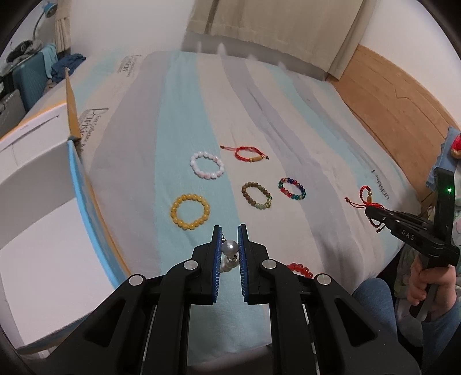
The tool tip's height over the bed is 5.7 inches.
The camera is 10.5 inches above the bed.
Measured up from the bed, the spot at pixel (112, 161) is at 0.0 inches.
